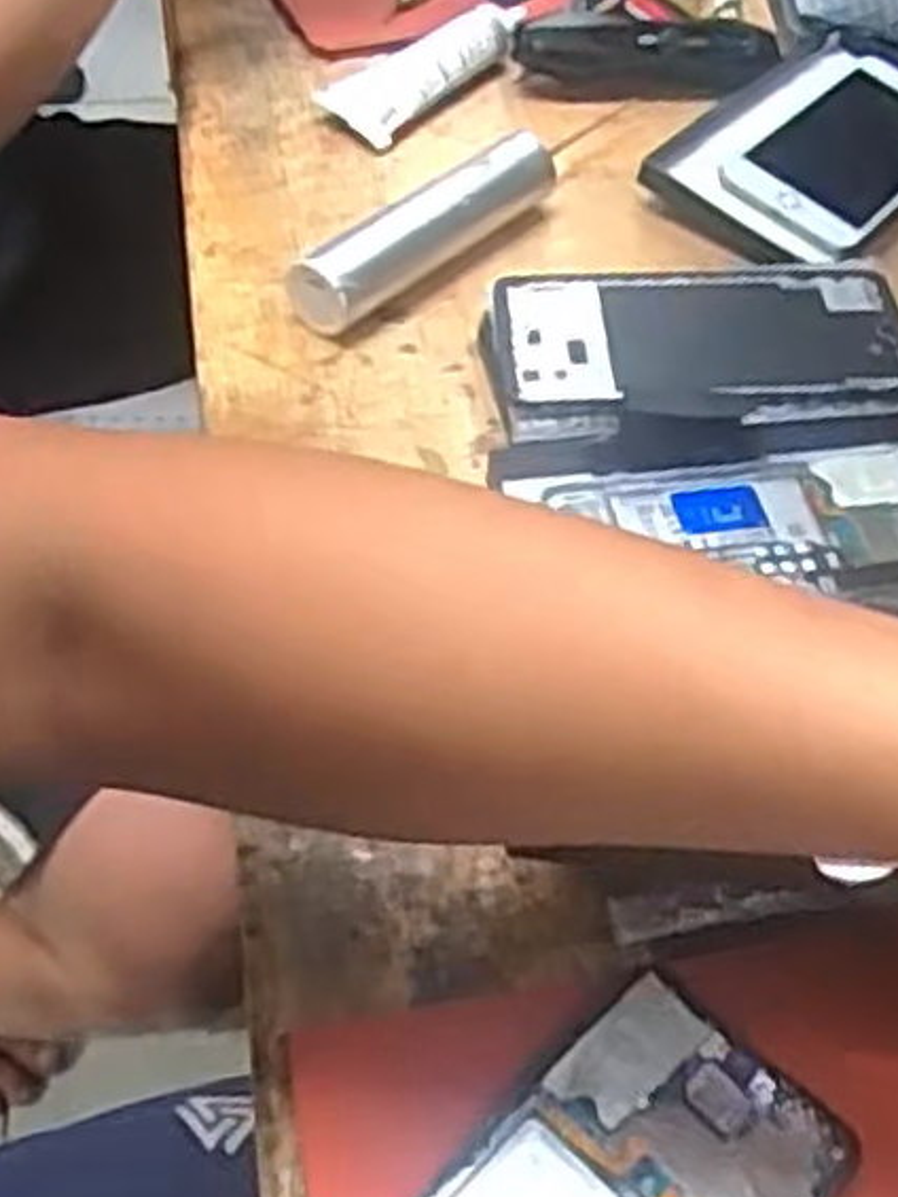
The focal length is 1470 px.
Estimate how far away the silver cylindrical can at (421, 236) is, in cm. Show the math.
Edge pixels: (296, 314), (548, 150)
True span ≈ 13.1 cm
Apparent span = √((548 - 296)² + (314 - 150)²) = 301 px
Distance from the camera = focal length · true span / apparent span = 1470 · 13.1 / 301 = 64.0 cm
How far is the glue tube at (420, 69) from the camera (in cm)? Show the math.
Edge pixels: (333, 121), (524, 9)
True span ≈ 11.2 cm
Apparent span = √((524 - 333)² + (121 - 9)²) = 221 px
Distance from the camera = focal length · true span / apparent span = 1470 · 11.2 / 221 = 74.5 cm
